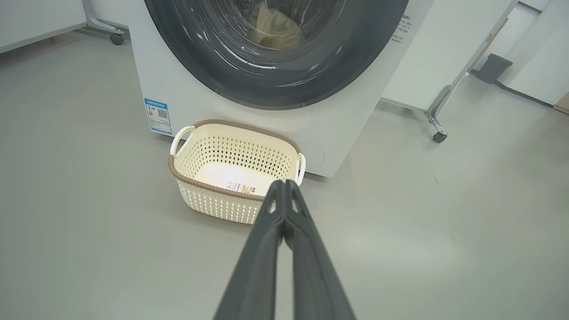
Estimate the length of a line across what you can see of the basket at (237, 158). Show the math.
Real span ≈ 24.4 cm
Endpoints: (222, 218), (246, 125)
Span in pixels = √((246 − 222)² + (218 − 125)²) = 96 px
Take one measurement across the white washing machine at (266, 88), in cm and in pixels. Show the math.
Real span ≈ 58.8 cm
Endpoints: (141, 88), (383, 88)
Span in pixels = 383 − 141 = 242 px
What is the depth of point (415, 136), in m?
1.07
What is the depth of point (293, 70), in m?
0.45
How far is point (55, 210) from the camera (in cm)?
44.6
